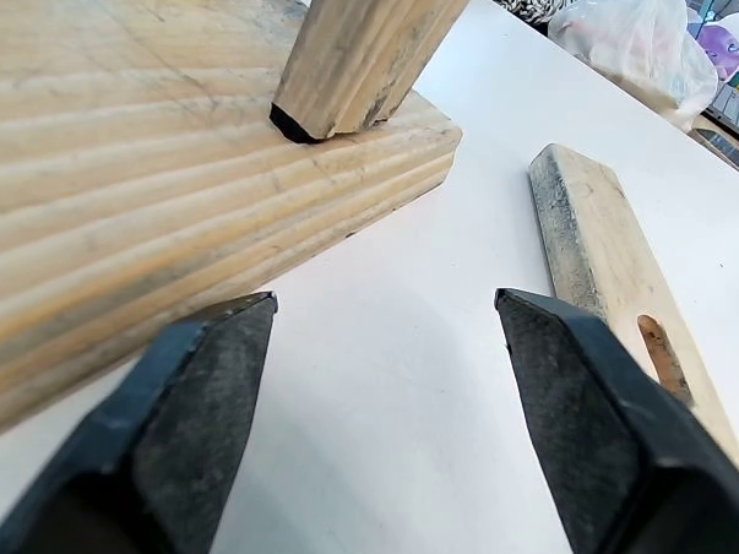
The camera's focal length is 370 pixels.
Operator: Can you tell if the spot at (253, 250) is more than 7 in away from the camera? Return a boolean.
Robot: False
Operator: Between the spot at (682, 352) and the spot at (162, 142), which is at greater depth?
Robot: The spot at (682, 352).
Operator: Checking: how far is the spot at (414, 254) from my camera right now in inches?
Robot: 5.5 in.
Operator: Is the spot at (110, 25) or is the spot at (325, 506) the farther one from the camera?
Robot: The spot at (110, 25).
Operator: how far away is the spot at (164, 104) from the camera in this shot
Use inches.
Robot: 4.0 in.
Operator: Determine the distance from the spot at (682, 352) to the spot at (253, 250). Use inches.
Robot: 5.8 in.
